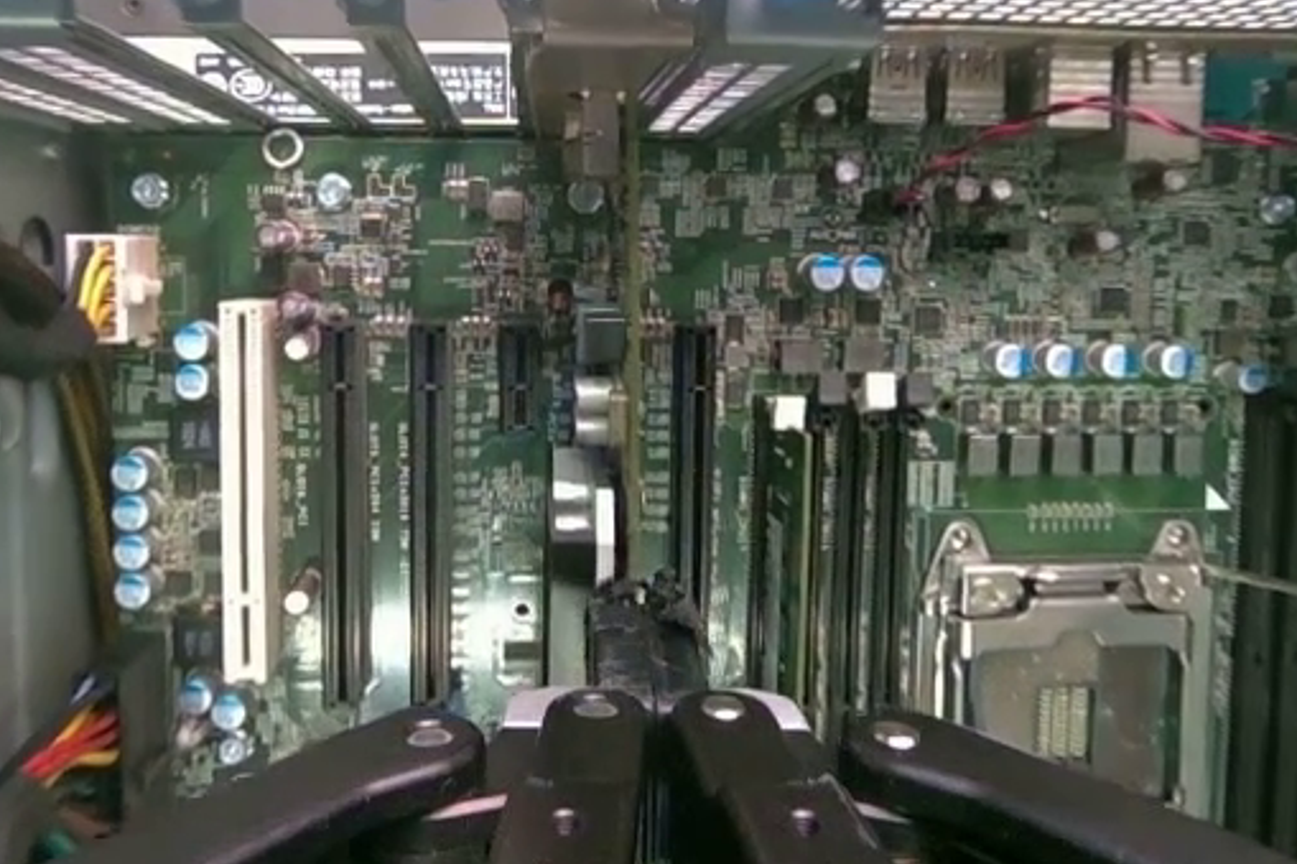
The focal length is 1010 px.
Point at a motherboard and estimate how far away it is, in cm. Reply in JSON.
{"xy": [895, 373], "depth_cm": 22.9}
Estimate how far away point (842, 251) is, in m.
0.240
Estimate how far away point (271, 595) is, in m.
0.229
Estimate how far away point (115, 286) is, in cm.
20.8
